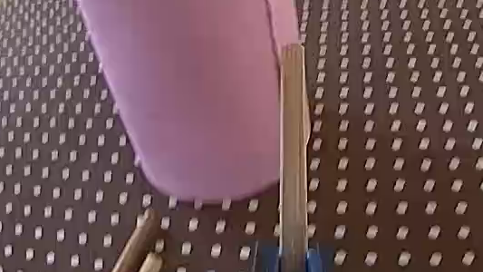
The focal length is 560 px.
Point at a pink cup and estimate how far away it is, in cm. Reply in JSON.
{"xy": [192, 25], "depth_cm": 17.1}
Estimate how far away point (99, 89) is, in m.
0.292
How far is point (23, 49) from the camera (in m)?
0.335
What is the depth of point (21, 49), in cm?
33.6
